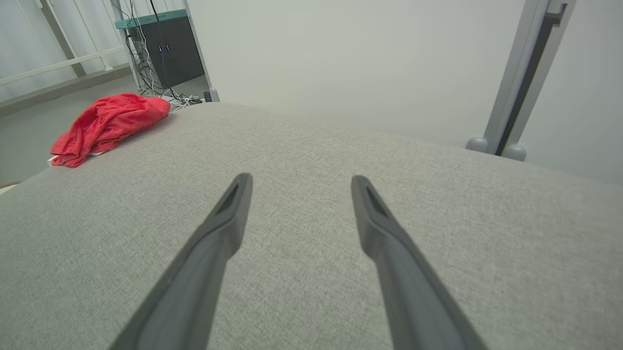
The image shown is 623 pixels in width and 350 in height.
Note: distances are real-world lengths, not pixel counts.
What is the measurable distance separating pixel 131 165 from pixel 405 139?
38.6 cm

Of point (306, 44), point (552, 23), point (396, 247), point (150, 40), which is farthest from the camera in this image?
point (150, 40)

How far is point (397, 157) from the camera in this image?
0.311 m

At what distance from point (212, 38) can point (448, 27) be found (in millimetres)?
780

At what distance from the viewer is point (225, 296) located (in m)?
0.178

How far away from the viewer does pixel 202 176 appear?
0.980 feet

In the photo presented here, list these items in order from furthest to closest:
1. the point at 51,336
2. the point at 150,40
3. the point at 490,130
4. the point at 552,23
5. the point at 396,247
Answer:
the point at 150,40 → the point at 490,130 → the point at 552,23 → the point at 51,336 → the point at 396,247

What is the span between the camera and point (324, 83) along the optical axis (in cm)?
71.1

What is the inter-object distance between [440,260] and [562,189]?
7.00 inches

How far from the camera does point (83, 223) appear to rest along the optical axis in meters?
0.256

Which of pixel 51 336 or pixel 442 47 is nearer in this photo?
pixel 51 336

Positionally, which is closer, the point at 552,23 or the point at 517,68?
the point at 552,23

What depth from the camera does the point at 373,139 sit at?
1.176ft

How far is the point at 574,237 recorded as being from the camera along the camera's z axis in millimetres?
196

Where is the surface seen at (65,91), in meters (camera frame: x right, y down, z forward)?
(-2.041, -0.695, 1.938)

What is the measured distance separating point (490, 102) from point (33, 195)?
775 mm

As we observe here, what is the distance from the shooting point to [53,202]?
290 millimetres

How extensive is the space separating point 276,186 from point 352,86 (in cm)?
48.8

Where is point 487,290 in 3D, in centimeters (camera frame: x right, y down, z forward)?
(11.6, 7.6, 16.7)

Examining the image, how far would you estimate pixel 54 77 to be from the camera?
5.931 feet

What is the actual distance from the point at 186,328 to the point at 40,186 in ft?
1.428

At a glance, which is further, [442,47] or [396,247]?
[442,47]

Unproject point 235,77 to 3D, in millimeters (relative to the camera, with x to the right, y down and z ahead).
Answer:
(-286, -369, 926)
